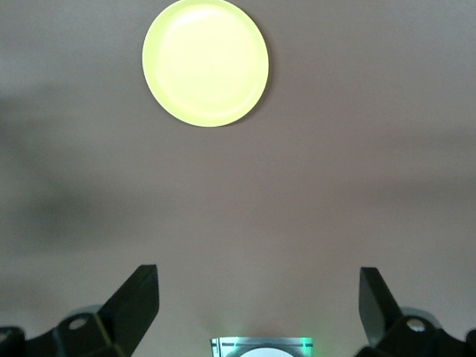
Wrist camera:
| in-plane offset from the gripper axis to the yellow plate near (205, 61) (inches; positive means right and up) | [-4.1, 6.0] |
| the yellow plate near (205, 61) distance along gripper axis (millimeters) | 369 |
